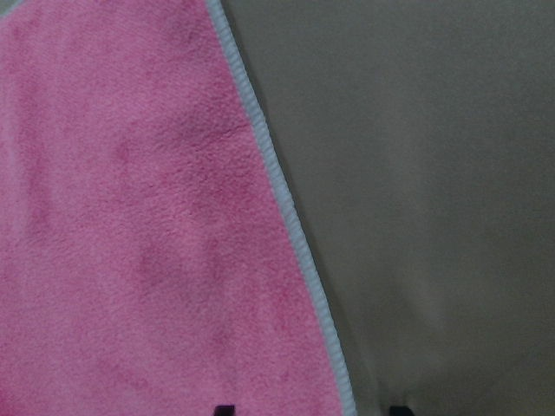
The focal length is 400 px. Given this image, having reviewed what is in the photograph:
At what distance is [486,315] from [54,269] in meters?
0.200

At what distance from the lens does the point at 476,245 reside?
0.139 meters

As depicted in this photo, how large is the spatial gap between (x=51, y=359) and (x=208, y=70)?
0.170 meters

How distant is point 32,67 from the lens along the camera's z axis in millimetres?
208

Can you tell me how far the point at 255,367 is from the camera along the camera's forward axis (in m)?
0.168

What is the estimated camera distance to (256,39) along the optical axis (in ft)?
0.539

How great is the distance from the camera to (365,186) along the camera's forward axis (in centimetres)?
15.1

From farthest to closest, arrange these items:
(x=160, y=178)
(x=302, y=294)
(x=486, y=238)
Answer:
1. (x=160, y=178)
2. (x=302, y=294)
3. (x=486, y=238)

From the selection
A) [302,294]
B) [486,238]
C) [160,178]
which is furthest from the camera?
[160,178]

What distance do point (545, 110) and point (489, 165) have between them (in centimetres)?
2.4

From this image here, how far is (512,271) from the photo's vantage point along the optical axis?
0.135 meters

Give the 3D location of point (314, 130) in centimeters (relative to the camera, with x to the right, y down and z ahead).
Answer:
(1.4, -3.0, 15.7)

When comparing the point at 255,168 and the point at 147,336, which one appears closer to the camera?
the point at 255,168

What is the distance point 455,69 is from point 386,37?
1.08 inches

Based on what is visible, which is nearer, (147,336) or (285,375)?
(285,375)

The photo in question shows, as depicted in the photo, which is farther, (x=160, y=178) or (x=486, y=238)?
(x=160, y=178)

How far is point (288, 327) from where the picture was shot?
0.163 m

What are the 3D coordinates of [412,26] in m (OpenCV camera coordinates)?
(0.048, -0.065, 0.143)

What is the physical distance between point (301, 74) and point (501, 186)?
0.275 feet

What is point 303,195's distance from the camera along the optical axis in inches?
6.31

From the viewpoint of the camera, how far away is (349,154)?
153mm

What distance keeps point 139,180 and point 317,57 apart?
0.097 meters

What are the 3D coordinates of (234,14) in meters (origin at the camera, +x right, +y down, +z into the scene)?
(-0.018, -0.081, 0.167)
